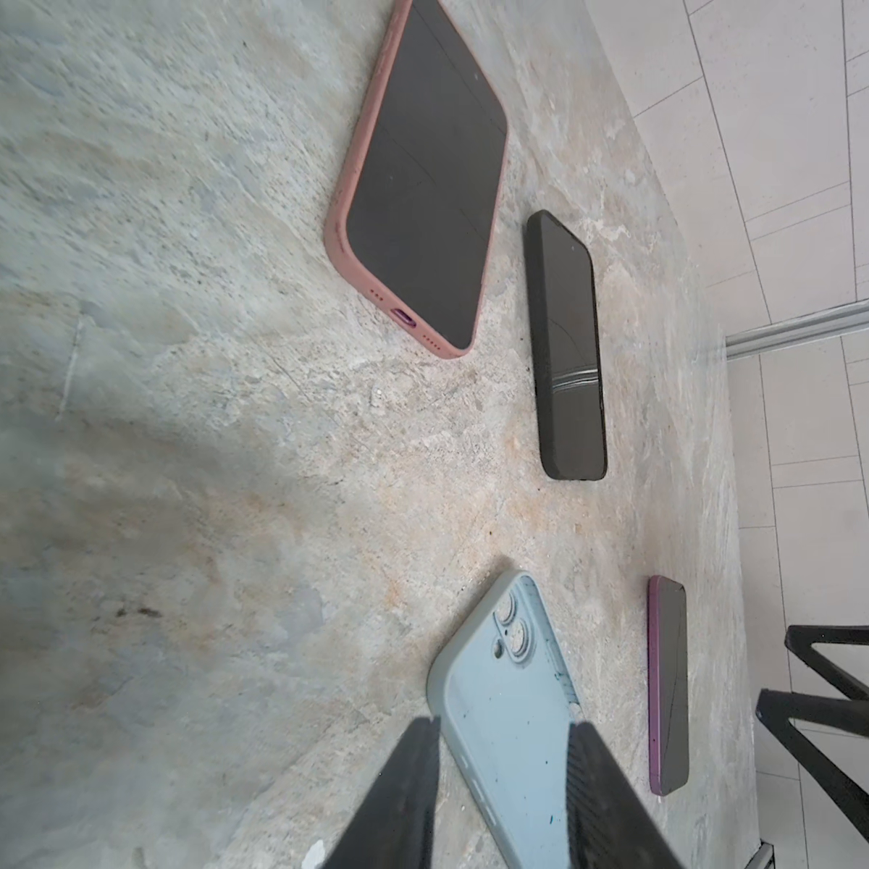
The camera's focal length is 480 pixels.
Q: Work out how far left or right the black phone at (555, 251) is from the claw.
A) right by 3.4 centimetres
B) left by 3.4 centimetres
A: A) right by 3.4 centimetres
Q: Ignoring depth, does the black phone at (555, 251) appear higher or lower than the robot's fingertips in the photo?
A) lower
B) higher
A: B) higher
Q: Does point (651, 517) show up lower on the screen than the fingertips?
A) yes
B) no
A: B) no
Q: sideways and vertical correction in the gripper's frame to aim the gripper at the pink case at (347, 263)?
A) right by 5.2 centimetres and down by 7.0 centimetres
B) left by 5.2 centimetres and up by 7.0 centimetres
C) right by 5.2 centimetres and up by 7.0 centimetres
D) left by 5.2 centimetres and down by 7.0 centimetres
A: B) left by 5.2 centimetres and up by 7.0 centimetres
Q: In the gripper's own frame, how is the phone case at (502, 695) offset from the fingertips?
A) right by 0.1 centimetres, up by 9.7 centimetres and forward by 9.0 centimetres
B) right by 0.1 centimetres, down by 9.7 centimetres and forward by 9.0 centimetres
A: B) right by 0.1 centimetres, down by 9.7 centimetres and forward by 9.0 centimetres
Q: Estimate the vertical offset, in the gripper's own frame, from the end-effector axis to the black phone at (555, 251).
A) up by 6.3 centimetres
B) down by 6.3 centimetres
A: A) up by 6.3 centimetres
